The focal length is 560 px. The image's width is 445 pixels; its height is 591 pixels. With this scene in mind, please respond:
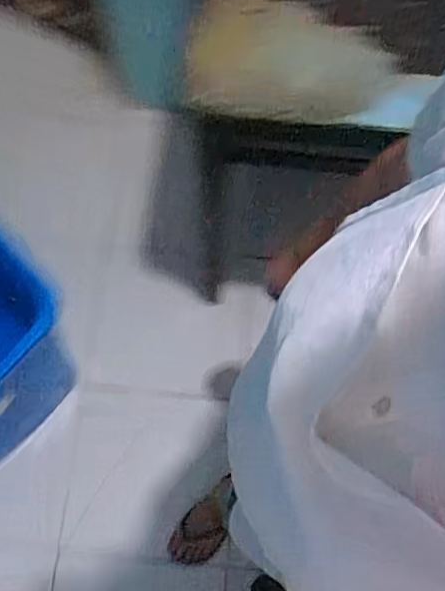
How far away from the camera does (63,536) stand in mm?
1321

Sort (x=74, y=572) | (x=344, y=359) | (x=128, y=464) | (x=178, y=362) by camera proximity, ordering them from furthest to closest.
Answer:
(x=178, y=362)
(x=128, y=464)
(x=74, y=572)
(x=344, y=359)

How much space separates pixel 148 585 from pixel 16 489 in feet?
1.338

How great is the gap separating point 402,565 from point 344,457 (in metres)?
0.058

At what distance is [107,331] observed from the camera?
58.60 inches

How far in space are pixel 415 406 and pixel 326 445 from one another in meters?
0.056

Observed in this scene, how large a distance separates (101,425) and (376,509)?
124.3cm

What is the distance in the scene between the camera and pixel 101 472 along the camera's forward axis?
1.405 m

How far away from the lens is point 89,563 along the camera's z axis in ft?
4.302

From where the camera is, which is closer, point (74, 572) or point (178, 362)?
point (74, 572)

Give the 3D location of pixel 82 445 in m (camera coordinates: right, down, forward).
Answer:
(-0.364, 0.395, 1.402)

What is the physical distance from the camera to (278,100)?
852 mm

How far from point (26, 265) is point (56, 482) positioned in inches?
21.65

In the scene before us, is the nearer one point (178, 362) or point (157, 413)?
point (157, 413)

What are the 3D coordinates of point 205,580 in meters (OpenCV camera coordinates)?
(-0.044, 0.727, 1.334)

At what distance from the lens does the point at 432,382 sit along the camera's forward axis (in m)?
0.250

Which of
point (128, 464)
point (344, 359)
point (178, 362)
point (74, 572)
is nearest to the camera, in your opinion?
point (344, 359)

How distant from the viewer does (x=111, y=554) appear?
1.337m

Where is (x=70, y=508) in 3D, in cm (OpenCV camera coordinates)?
(-38.8, 54.7, 135.4)

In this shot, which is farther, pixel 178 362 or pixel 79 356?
pixel 178 362

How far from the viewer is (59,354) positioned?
1418 mm

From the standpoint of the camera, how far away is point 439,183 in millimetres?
278

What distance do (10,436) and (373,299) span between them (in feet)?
4.128
